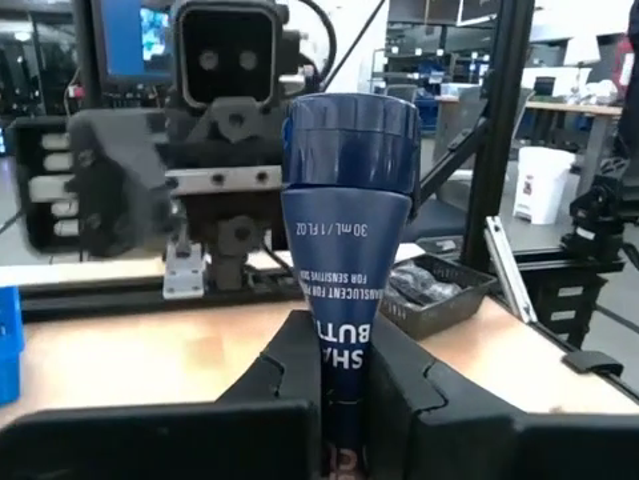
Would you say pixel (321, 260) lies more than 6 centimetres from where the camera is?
Yes
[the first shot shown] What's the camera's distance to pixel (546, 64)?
By my estimate, pixel (546, 64) is 424.9 centimetres from the camera.
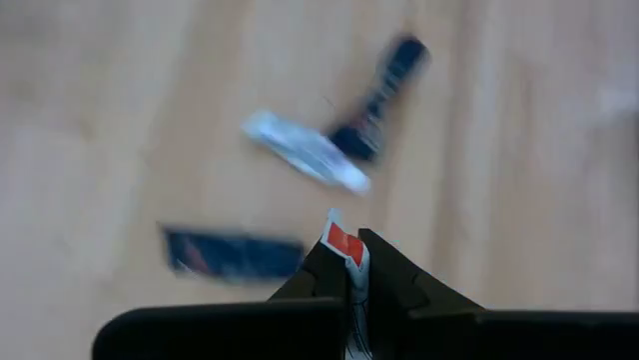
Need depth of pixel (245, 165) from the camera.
By my estimate, pixel (245, 165) is 26.4 centimetres from the camera.
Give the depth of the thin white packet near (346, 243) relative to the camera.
The thin white packet near (346, 243) lies at roughly 9.1 centimetres from the camera.
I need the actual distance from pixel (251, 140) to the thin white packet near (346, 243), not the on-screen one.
The vector from pixel (251, 140) to the thin white packet near (346, 243) has a length of 19.7 centimetres.
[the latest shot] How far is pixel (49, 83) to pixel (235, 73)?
The actual distance between pixel (49, 83) and pixel (235, 73) is close to 15.0 centimetres.
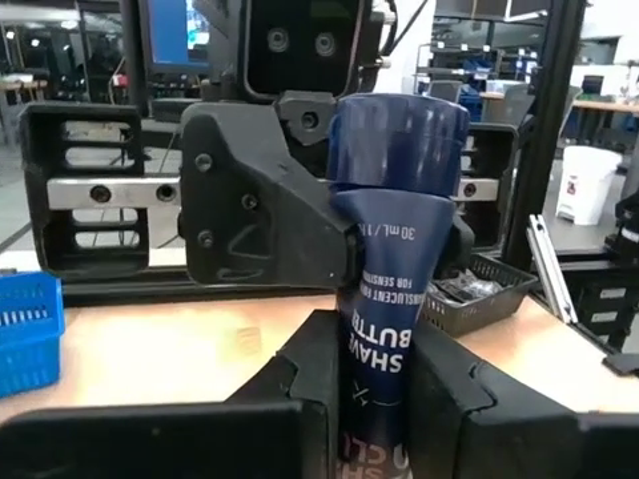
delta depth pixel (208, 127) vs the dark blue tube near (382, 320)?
The depth gap between the dark blue tube near (382, 320) and the farther pixel (208, 127) is 4.4 centimetres.
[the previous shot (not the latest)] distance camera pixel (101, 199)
Pixel (101, 199) lies at roughly 24.9 centimetres from the camera.
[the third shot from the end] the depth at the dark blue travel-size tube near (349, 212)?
The dark blue travel-size tube near (349, 212) has a depth from the camera of 8.8 centimetres.
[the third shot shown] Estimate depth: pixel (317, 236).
The scene depth at pixel (317, 236) is 10.0 centimetres.
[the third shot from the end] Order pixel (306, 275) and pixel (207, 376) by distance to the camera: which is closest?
Of pixel (207, 376) and pixel (306, 275), the one nearer the lens is pixel (306, 275).
